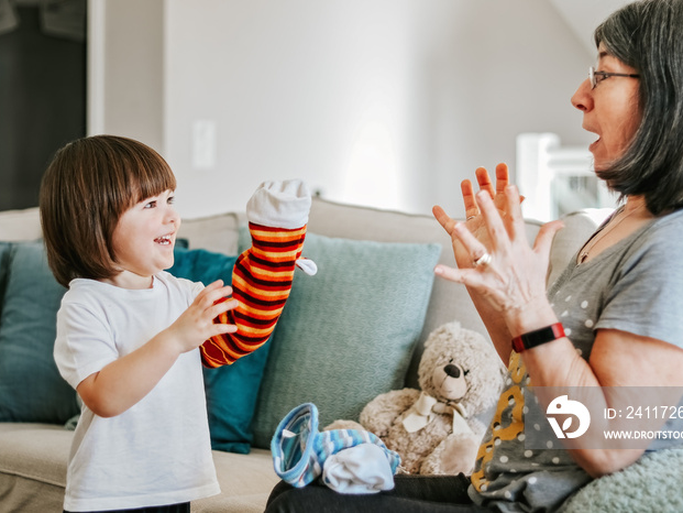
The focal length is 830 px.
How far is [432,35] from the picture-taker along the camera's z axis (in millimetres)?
4066

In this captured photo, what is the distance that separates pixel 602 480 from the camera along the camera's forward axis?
1.05 meters

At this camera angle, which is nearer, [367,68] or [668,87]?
[668,87]

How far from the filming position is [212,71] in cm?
341

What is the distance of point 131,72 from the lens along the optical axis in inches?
135

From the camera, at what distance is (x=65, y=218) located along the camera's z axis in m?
1.25

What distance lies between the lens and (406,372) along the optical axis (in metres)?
1.90

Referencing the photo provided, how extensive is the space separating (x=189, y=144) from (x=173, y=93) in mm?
212

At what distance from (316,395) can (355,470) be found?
725 millimetres

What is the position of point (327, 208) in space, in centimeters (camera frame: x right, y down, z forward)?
(-4, -13, 226)

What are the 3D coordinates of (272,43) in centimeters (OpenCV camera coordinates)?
(-29, -90, 355)

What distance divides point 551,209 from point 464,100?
0.89 metres

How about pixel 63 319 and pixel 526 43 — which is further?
pixel 526 43

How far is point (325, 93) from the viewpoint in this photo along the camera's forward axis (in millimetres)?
3720

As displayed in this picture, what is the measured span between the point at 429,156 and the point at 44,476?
2.75 m

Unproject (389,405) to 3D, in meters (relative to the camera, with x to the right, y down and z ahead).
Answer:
(0.10, 0.31, 1.76)

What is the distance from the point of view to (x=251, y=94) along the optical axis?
350cm

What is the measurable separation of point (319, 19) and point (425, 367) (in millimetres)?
2380

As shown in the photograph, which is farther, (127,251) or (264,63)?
(264,63)

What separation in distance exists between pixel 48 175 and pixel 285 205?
15.4 inches

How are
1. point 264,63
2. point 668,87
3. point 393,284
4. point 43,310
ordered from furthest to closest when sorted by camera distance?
point 264,63
point 43,310
point 393,284
point 668,87

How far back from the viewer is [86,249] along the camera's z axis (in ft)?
4.09

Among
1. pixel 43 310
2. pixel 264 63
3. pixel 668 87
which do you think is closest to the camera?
pixel 668 87
